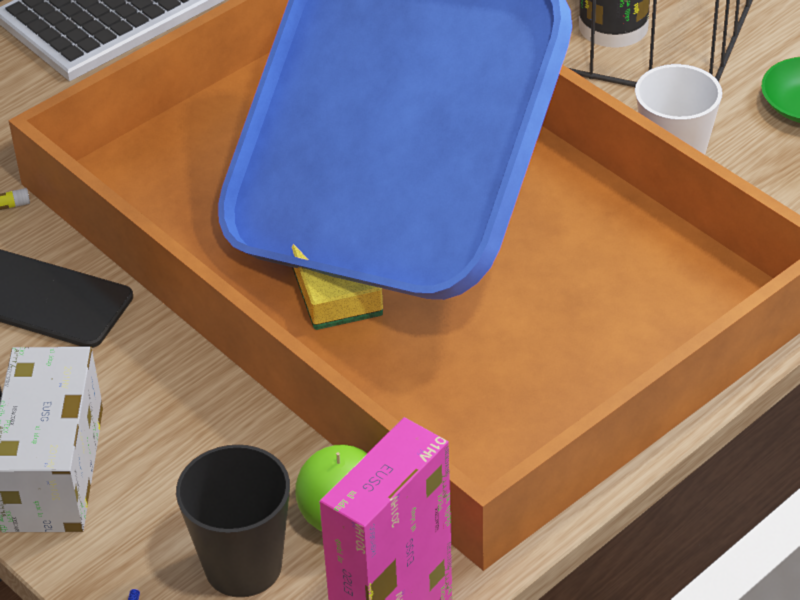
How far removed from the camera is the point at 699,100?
1.896 m

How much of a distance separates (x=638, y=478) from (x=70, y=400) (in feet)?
1.443

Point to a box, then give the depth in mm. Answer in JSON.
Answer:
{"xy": [48, 438], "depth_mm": 1606}

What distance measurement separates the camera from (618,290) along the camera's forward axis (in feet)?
5.899

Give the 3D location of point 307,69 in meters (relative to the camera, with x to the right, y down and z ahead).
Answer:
(-0.080, -0.199, 1.853)

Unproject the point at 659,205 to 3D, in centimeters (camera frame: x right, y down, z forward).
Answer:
(22.6, -8.2, 187.1)

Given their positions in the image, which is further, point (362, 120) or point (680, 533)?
point (680, 533)

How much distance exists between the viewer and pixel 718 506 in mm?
2640

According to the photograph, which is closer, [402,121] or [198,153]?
[402,121]

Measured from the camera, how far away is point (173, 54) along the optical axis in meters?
1.952

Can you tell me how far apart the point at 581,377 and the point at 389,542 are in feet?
1.132

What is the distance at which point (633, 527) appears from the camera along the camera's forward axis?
2621 mm

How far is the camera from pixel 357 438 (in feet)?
5.407

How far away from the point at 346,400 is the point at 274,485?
96 millimetres

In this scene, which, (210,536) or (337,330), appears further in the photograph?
(337,330)

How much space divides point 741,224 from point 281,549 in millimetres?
501

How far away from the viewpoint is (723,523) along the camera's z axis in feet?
8.598

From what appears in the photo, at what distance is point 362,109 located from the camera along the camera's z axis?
5.922ft
